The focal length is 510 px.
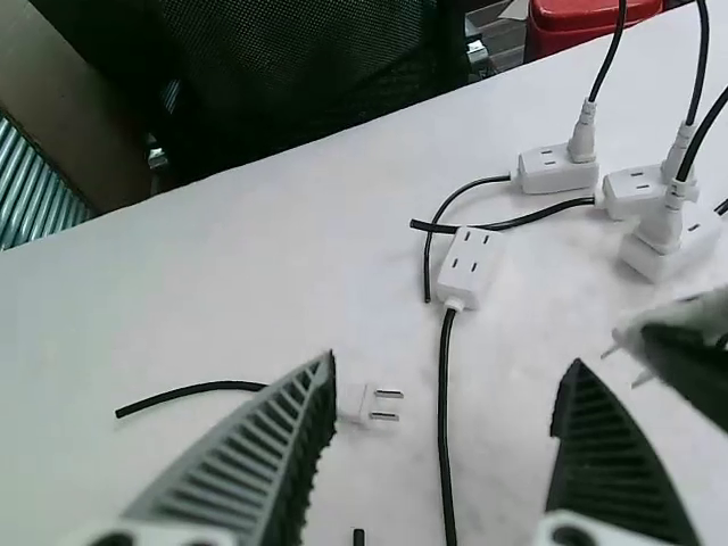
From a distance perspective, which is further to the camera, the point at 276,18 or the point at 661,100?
the point at 276,18

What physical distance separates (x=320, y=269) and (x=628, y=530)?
0.299m

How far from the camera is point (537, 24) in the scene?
135.5cm

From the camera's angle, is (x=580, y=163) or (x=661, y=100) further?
(x=661, y=100)

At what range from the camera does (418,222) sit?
1.111ft

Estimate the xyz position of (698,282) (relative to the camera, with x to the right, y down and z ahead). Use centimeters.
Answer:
(18.5, 0.6, 28.5)

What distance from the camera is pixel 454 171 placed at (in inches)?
15.82

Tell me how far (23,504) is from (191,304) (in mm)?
157

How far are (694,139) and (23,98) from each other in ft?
3.852

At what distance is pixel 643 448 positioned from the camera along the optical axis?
0.312ft

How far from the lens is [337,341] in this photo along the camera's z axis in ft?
1.059

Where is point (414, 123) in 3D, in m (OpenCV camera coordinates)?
(0.045, -0.133, 0.459)

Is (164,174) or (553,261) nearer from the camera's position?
(553,261)

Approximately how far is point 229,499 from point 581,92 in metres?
0.439

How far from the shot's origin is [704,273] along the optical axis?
28.8cm

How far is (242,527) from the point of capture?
0.256ft

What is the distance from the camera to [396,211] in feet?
1.275
